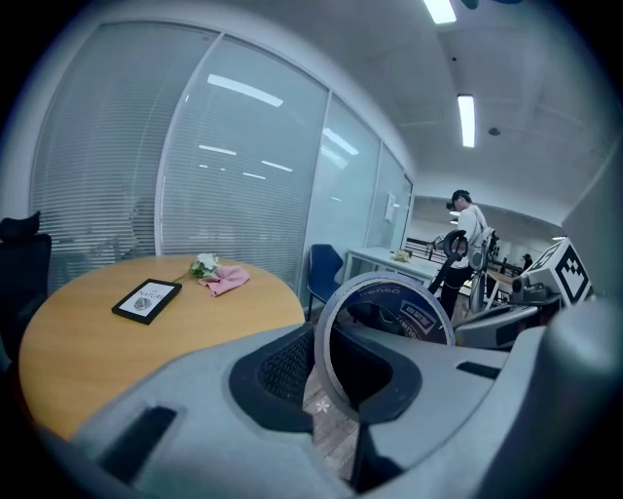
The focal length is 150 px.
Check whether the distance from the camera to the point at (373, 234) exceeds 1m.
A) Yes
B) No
A
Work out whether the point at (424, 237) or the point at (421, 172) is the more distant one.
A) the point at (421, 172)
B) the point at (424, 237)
B
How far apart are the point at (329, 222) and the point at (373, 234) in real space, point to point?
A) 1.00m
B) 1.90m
A
